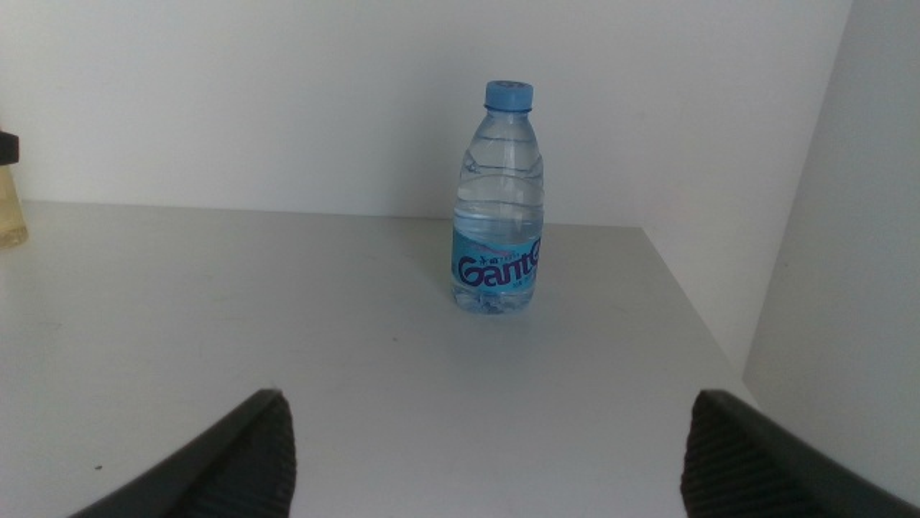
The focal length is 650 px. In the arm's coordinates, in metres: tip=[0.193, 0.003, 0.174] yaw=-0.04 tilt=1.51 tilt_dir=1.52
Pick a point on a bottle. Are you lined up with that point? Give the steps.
Bottle: pixel (499, 192)
Spot straight below the gripper: below the picture
Error right in the picture ≈ 0.026 m
Error up in the picture ≈ 0.353 m
Picture right, in the arm's axes = (cos(yaw), sin(yaw)) = (cos(-0.04), sin(-0.04)) = (0.999, -0.040)
Picture up, in the arm's axes = (-sin(yaw), cos(yaw)) = (0.040, 0.999)
Move = error right · picture right + error up · picture up = 0.026 · (0.999, -0.040) + 0.353 · (0.040, 0.999) = (0.040, 0.352) m
Target = tip + move = (0.193, 0.003) + (0.040, 0.352) = (0.233, 0.355) m
Distance to move = √(0.040² + 0.352²) = 0.354 m
Lined up (within 0.02 m)? 0.354 ≥ 0.02, so no
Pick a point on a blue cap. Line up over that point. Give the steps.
Blue cap: pixel (509, 94)
Spot straight below the gripper: below the picture
Error right in the picture ≈ 0.028 m
Error up in the picture ≈ 0.369 m
Picture right, in the arm's axes = (cos(yaw), sin(yaw)) = (cos(-0.04), sin(-0.04)) = (0.999, -0.040)
Picture up, in the arm's axes = (-sin(yaw), cos(yaw)) = (0.040, 0.999)
Move = error right · picture right + error up · picture up = 0.028 · (0.999, -0.040) + 0.369 · (0.040, 0.999) = (0.043, 0.368) m
Target = tip + move = (0.193, 0.003) + (0.043, 0.368) = (0.236, 0.371) m
Distance to move = √(0.043² + 0.368²) = 0.371 m
Lined up to begin with (within 0.02 m)? 0.371 ≥ 0.02, so no
